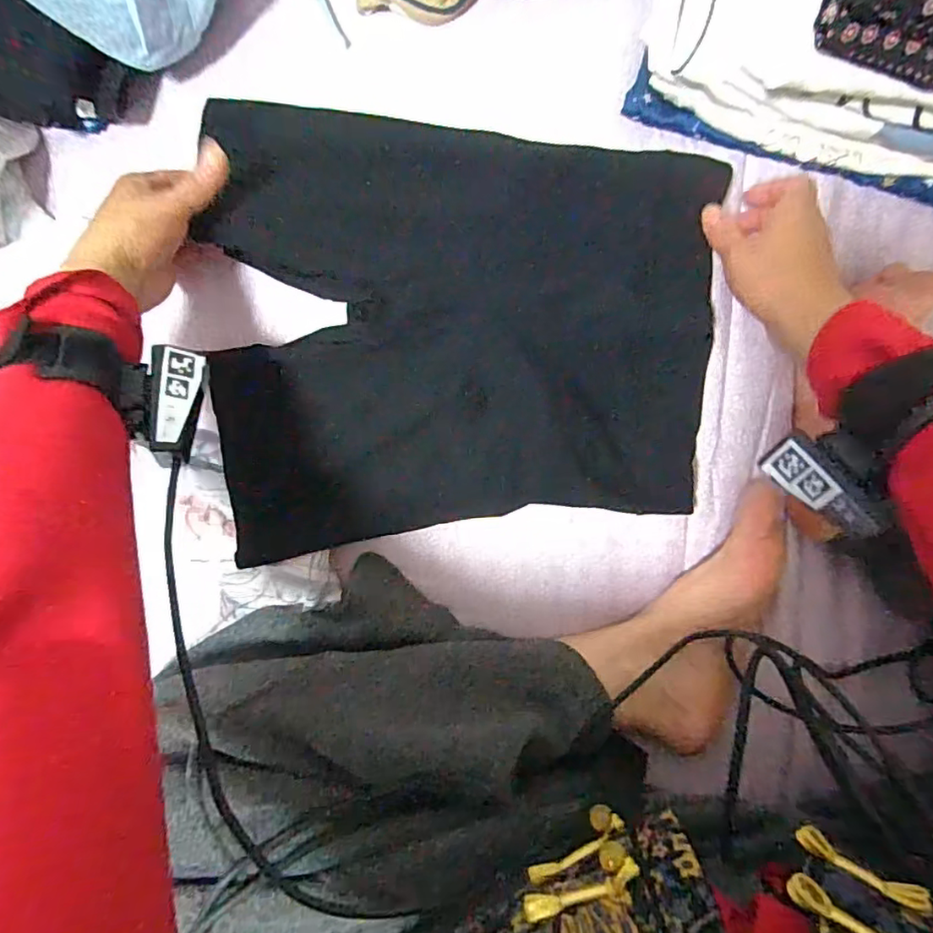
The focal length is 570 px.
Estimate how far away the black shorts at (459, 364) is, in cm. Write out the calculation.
Edge pixels: (207, 354), (711, 354)
Real size ~ 37.4 cm
Size in pixels = 711 - 207 = 504 px
Distance = focal length * real size / size in pixels = 570 * 37.4 / 504 = 42.3 cm
